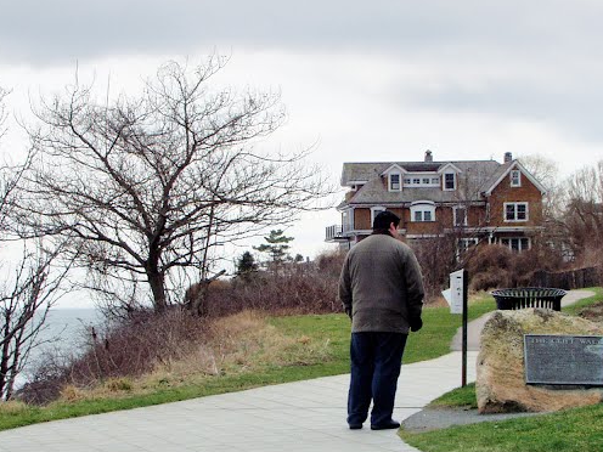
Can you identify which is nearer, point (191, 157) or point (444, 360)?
point (444, 360)

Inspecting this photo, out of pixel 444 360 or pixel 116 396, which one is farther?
pixel 444 360

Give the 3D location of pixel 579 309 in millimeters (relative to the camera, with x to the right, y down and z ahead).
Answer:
(6437, 1931, 30343)

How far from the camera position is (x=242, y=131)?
33.8 meters

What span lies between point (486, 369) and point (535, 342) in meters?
0.60

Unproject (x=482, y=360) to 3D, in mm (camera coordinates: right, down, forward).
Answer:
(1825, 1358, 13215)

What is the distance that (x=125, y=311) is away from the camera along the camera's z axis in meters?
33.3

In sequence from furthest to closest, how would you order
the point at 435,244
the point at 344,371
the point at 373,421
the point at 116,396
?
1. the point at 435,244
2. the point at 344,371
3. the point at 116,396
4. the point at 373,421

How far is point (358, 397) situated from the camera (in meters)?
12.7

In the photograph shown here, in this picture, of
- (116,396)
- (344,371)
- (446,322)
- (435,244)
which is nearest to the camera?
(116,396)

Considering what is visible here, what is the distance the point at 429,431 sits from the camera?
12078mm

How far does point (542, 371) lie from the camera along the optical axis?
12882 millimetres

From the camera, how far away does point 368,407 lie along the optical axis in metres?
13.1

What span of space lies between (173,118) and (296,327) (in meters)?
6.50

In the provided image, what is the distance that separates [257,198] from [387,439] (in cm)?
2182

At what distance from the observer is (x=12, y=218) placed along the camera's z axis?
3041 centimetres

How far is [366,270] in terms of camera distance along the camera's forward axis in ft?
40.9

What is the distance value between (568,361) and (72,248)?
2116 centimetres

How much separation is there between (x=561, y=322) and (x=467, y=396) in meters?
1.59

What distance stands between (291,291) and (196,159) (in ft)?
24.9

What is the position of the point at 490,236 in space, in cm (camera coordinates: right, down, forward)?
(1005, 56, 6979)

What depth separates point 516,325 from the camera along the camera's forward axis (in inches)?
514

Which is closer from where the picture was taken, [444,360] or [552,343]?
[552,343]
